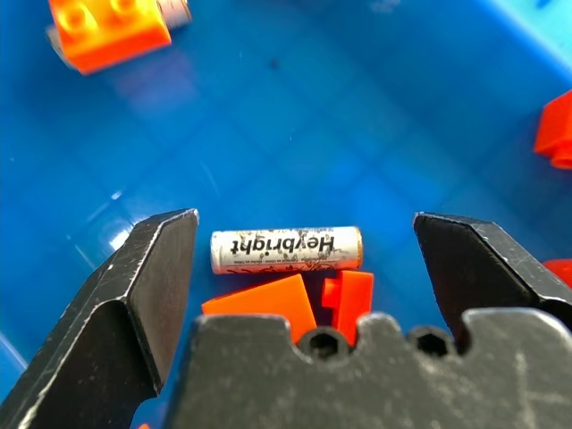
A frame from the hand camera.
1. Find the distance between point (330,196) and the camera. Measure in inches. Digits only.
4.9
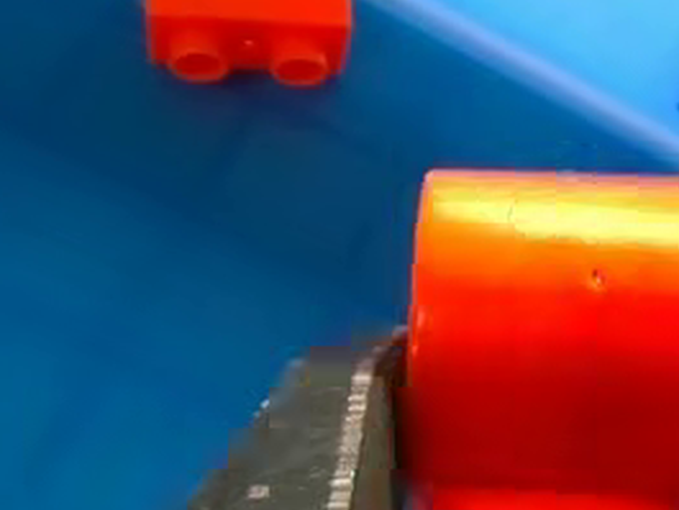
2. Find the distance between point (160,293) and the camera. Measure in inches. Digits only.
6.5
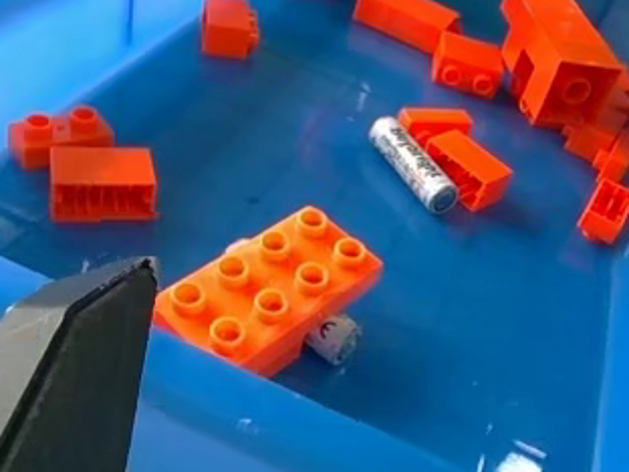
3. Find the distance between point (591,323) and the camera. Measure in inches. Digits only.
10.4
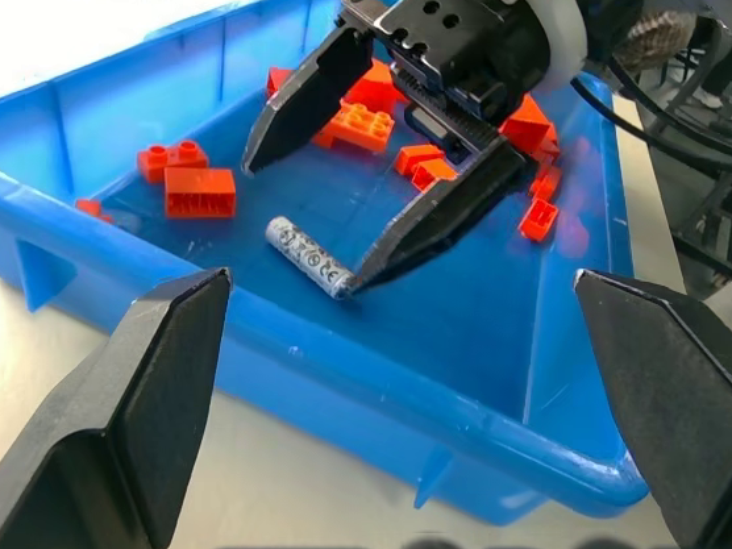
4. Find the distance between point (20,244) and the camera. Measure in inches. Digits only.
5.8
